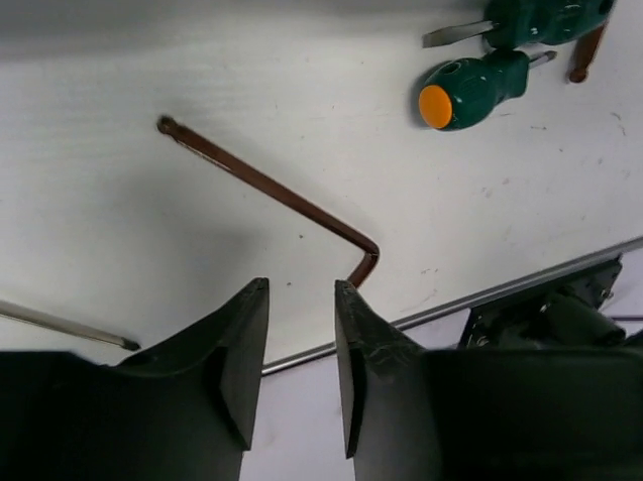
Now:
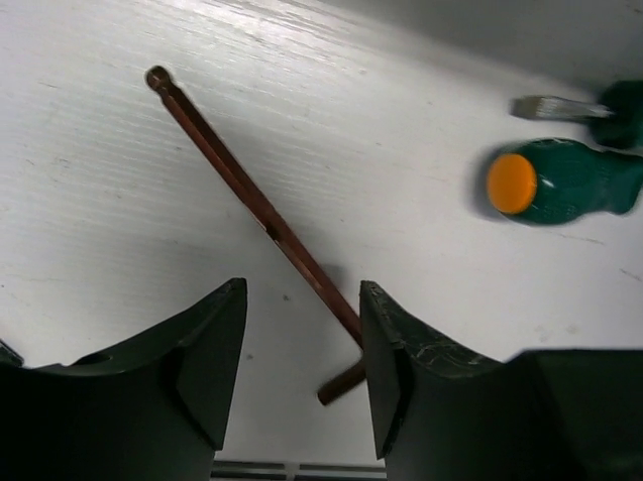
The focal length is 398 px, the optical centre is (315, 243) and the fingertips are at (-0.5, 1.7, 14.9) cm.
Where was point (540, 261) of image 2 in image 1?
[472, 142]
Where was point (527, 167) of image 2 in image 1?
[443, 93]
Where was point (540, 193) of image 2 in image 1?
[456, 109]
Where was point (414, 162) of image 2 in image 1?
[362, 110]
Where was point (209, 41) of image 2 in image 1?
[192, 80]
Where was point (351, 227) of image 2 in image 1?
[332, 172]
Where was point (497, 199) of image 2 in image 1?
[429, 121]
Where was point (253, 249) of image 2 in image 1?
[269, 212]
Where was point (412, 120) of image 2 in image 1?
[352, 80]
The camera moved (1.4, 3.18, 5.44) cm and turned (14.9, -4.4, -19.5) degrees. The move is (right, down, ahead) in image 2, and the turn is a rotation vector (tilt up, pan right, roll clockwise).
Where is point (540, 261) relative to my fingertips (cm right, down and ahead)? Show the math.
Same point in image 1: (472, 142)
Lens distortion: small
With the camera's turn undone = (472, 142) rotated by (-14.9, 4.4, 19.5) degrees = (514, 308)
Disparity in y = 308 − 261 = 47 px
Pixels from centre = 308 − 243 = 65 px
Depth = (focal length × move down − pixels from centre × move ahead) ÷ disparity = (398 × 3.18 − 65 × 5.44) ÷ 47 = (1265.64 − 353.6) ÷ 47 = 912.04 ÷ 47 = 19.4 cm
Right of the camera ≈ 11.1 cm
Down from the camera ≈ 0.9 cm
From the fingertips = (right, down, depth) − fingertips = (11.1, 0.9, 19.4) − (-0.5, 1.7, 14.9) = (11.6, -0.8, 4.5) cm
Between the fingers? no
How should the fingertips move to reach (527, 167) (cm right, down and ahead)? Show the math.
Same point in image 1: (443, 93)
Lens distortion: small
With the camera's turn undone = (443, 93) rotated by (-14.9, 4.4, 19.5) degrees = (496, 253)
Disparity in y = 253 − 167 = 86 px
Pixels from centre = 253 − 243 = 10 px
Depth = (focal length × move down − pixels from centre × move ahead) ÷ disparity = (398 × 3.18 − 10 × 5.44) ÷ 86 = (1265.64 − 54.4) ÷ 86 = 1211.24 ÷ 86 = 14.1 cm
Right of the camera = (x − centre x) × depth ÷ focal length = (527 − 315) × 14.1 ÷ 398 = 7.5 cm
Down from the camera = (y − centre y) × depth ÷ focal length = (167 − 243) × 14.1 ÷ 398 = -2.7 cm
From the fingertips = (right, down, depth) − fingertips = (7.5, -2.7, 14.1) − (-0.5, 1.7, 14.9) = (8.0, -4.4, -0.8) cm
Between the fingers? no
